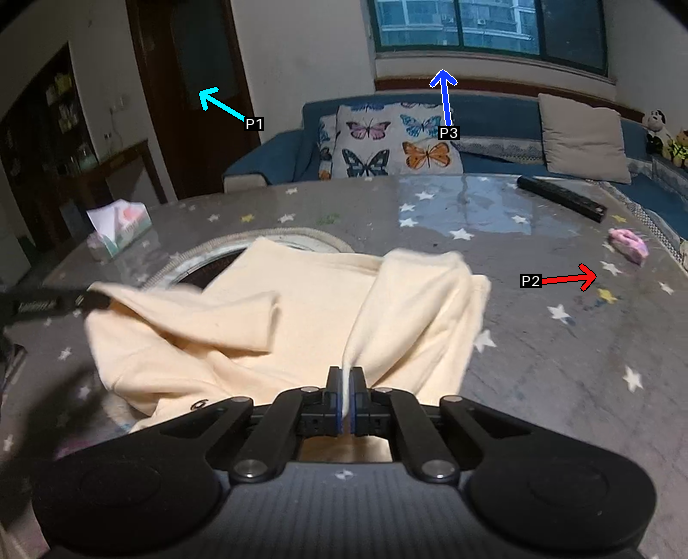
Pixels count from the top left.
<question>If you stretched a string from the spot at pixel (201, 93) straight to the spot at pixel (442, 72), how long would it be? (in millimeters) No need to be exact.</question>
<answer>1811 millimeters.</answer>
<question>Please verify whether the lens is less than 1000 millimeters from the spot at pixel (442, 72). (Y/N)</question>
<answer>N.</answer>
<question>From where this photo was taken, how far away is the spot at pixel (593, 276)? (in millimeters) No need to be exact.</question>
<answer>273 millimeters.</answer>
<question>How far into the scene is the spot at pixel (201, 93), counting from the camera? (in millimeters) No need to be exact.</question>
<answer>1928 millimeters.</answer>
